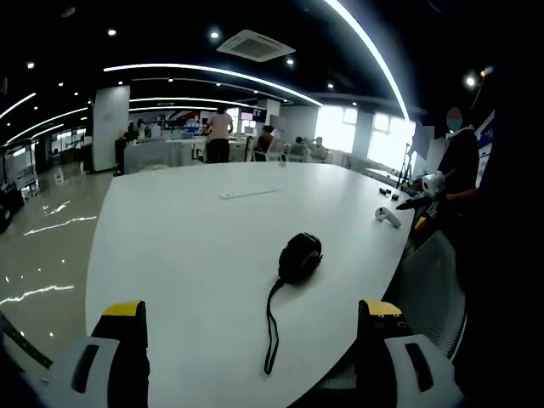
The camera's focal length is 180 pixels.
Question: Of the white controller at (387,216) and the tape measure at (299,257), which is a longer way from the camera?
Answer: The white controller.

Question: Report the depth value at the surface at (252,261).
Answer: 37.0 centimeters.

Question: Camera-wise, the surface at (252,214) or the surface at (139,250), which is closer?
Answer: The surface at (139,250).

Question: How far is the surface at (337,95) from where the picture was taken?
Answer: 446.7 centimeters.

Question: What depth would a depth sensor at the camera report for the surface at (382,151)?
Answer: 417.6 centimeters.

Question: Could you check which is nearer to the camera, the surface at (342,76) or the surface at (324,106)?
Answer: The surface at (342,76).

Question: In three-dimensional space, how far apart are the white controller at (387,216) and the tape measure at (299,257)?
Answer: 57.6 centimeters.

